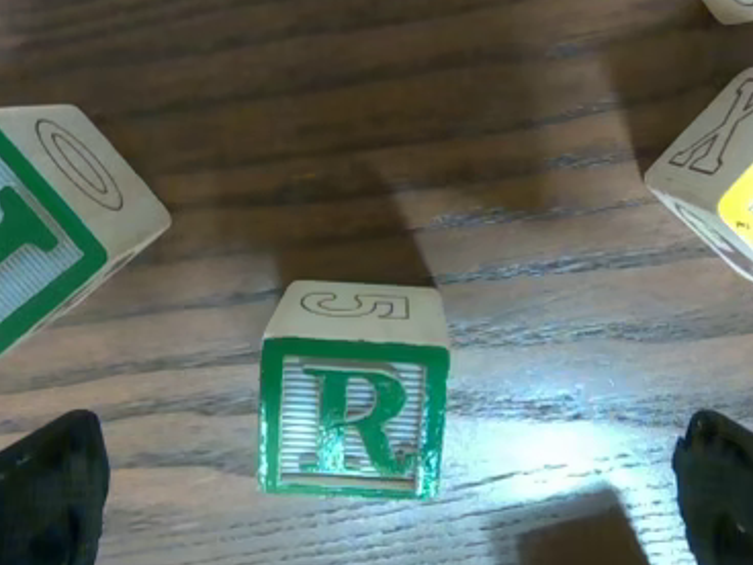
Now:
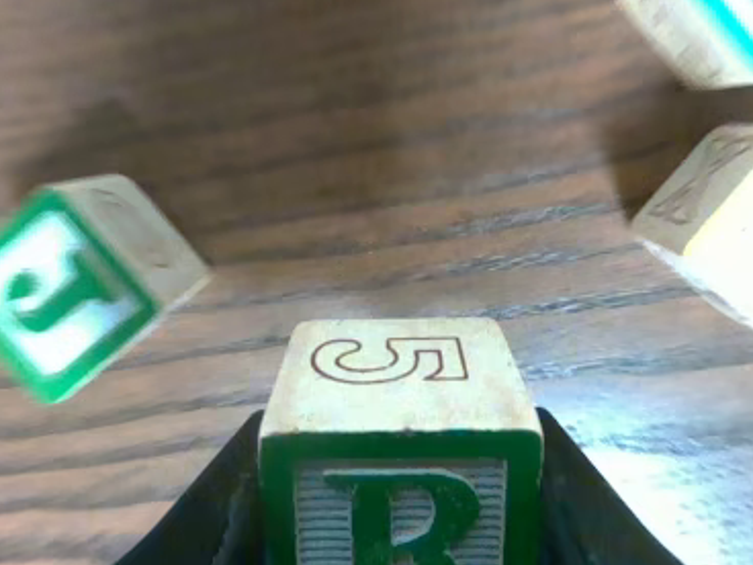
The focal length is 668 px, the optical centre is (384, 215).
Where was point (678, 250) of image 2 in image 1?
[702, 203]
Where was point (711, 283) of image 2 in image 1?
[739, 239]
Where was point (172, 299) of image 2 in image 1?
[126, 248]
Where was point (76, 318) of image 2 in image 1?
[11, 266]
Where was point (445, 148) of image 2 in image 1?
[440, 83]
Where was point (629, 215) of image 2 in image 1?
[643, 166]
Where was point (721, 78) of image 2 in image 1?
out of view
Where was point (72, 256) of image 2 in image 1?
[4, 194]
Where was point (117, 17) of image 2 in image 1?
out of view
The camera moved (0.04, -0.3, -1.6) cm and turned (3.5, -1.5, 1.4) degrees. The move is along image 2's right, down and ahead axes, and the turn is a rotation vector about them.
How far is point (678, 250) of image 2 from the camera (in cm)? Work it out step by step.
Match in image 1: (702, 203)
Lens distortion: small
Corrected for the turn = (702, 203) rotated by (-3.5, 1.5, -1.4) degrees = (724, 236)
Parallax in x = 724 - 678 = 46 px
Pixels from centre = 724 - 384 = 340 px
Depth = (focal length * move right - pixels from centre * move ahead) / parallax = (668 * 0.04 - 340 * (-1.6)) / 46 = (26.72 - (-544)) / 46 = 570.72 / 46 = 12.4 cm
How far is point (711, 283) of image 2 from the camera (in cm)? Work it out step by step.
Match in image 1: (739, 239)
Lens distortion: small
Corrected for the turn = (739, 239) rotated by (-3.5, 1.5, -1.4) degrees = (764, 272)
Parallax in x = 764 - 711 = 53 px
Pixels from centre = 764 - 384 = 380 px
Depth = (focal length * move right - pixels from centre * move ahead) / parallax = (668 * 0.04 - 380 * (-1.6)) / 53 = (26.72 - (-608)) / 53 = 634.72 / 53 = 12.0 cm
